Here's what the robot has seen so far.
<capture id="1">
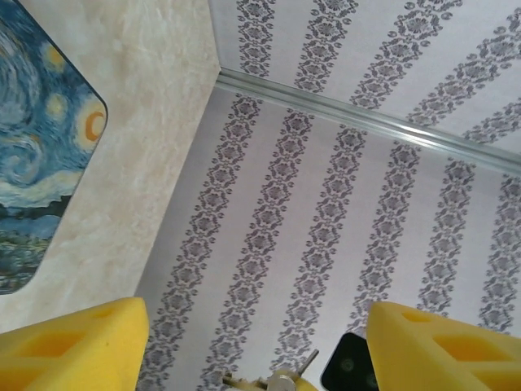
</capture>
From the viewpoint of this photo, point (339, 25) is 545 millimeters away.
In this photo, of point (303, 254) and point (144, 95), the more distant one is point (303, 254).
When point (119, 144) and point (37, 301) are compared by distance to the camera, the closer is point (37, 301).
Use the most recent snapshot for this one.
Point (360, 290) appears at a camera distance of 706 millimeters.
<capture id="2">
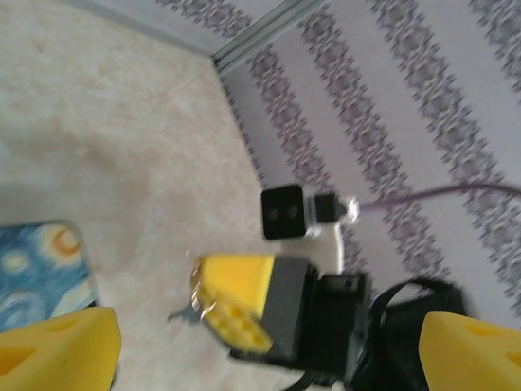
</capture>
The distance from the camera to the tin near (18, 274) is 242 millimeters.
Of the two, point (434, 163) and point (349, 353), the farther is point (434, 163).
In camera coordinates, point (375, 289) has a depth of 699 millimeters.
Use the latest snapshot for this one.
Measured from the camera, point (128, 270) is 402 millimeters away.
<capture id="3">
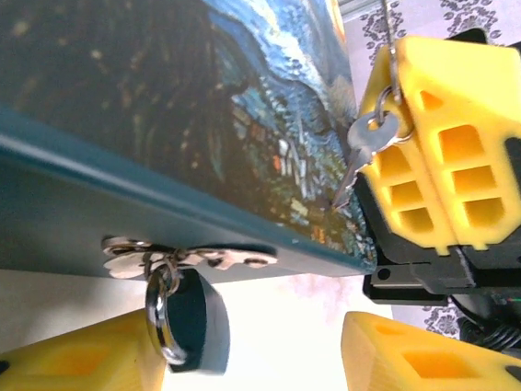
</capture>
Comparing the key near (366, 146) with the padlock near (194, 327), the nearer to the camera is the padlock.
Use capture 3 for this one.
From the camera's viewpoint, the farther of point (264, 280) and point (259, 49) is point (264, 280).
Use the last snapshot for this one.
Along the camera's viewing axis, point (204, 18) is 60 millimeters out.
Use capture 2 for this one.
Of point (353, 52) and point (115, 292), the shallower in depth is point (115, 292).
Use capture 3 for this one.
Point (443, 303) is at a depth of 147 millimeters.
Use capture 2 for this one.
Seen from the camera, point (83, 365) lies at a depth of 79 millimeters.
